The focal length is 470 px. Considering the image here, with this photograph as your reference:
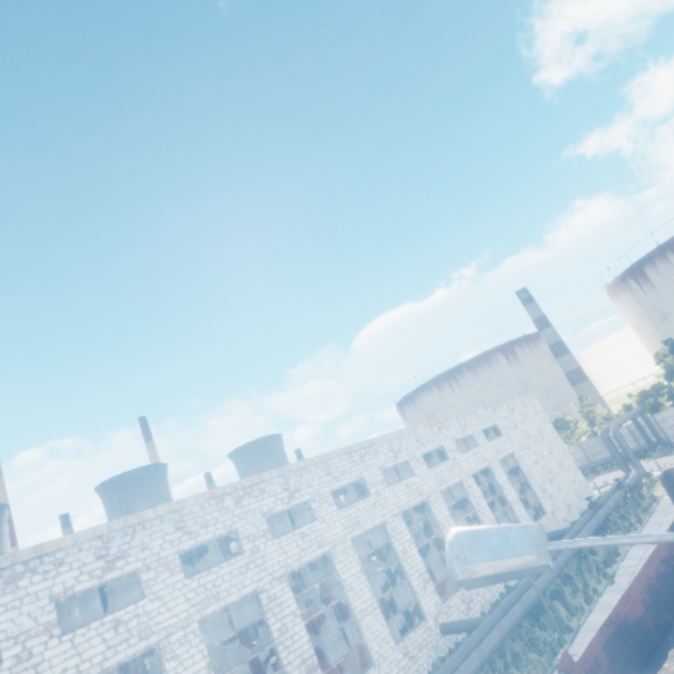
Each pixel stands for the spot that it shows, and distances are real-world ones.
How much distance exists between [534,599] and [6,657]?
73.6 feet

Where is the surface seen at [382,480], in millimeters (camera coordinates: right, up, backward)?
(2517, -8569, -27646)

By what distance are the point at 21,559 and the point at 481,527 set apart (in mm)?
15920

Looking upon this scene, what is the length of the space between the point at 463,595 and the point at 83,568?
68.4 feet

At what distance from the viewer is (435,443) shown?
33.2 metres

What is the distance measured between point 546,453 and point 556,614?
76.2ft

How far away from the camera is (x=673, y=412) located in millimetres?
56429

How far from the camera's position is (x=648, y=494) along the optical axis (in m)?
39.2

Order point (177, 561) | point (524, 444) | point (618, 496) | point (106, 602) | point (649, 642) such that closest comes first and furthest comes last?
point (649, 642) < point (177, 561) < point (106, 602) < point (618, 496) < point (524, 444)

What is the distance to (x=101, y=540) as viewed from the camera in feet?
52.8

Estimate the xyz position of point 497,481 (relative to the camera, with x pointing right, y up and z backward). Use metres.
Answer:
(11.68, -11.00, -35.87)

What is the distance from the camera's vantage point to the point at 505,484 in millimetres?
36239

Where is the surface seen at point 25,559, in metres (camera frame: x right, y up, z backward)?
(-10.06, -7.28, -14.09)

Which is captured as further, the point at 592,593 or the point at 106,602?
the point at 106,602

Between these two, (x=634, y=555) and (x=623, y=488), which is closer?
(x=634, y=555)

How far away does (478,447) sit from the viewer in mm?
36530

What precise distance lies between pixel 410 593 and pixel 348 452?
27.0 feet

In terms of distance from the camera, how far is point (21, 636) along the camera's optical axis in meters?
13.3

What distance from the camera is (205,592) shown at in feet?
57.8

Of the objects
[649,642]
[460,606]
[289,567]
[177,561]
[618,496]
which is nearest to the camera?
[649,642]

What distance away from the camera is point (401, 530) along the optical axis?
87.0 ft

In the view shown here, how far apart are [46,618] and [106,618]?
190 cm
